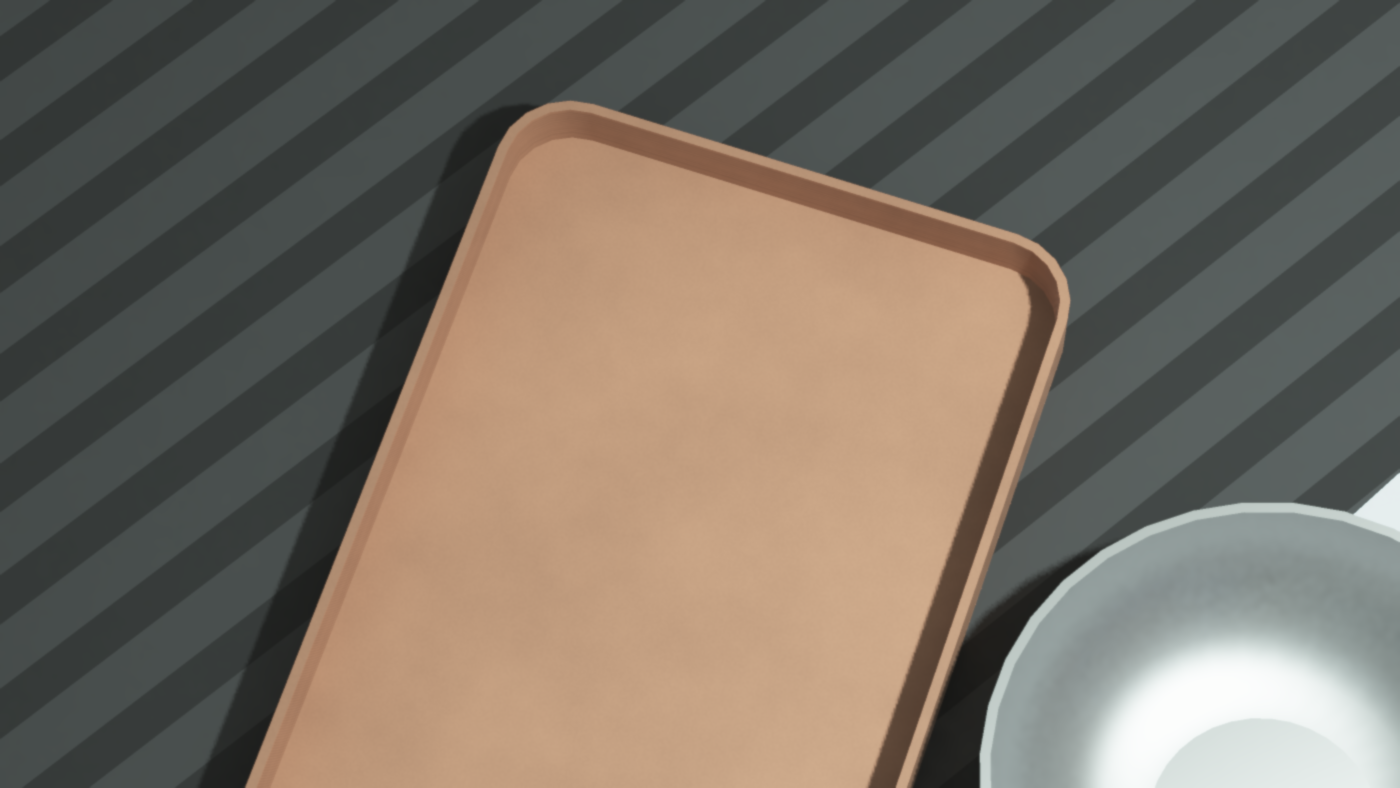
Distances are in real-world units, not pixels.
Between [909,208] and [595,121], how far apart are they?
103mm

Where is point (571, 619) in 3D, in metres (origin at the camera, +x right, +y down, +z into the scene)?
(-0.039, 0.069, 1.589)

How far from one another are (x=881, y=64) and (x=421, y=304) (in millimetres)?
167

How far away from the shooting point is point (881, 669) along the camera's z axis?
1.582m

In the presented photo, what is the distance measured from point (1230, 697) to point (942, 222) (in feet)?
0.569

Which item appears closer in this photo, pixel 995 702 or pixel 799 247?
pixel 995 702

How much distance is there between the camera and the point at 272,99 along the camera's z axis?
1.661 m

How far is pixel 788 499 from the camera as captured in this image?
160.4 centimetres

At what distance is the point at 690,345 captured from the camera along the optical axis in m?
1.624

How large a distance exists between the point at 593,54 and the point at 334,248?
0.106 meters

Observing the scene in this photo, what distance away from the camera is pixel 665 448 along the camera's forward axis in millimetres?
1610

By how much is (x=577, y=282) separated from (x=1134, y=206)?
0.582 feet

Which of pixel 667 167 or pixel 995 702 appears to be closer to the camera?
pixel 995 702

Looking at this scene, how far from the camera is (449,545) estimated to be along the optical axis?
5.244ft

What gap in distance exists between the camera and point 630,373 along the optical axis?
162.0cm

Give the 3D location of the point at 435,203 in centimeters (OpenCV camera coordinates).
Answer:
(-8.3, -6.0, 164.6)

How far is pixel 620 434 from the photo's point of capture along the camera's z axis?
161.2 cm

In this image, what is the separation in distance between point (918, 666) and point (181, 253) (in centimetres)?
26.8

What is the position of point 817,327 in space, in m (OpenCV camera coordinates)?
(0.037, -0.021, 1.626)

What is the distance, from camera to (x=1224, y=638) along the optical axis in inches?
62.06
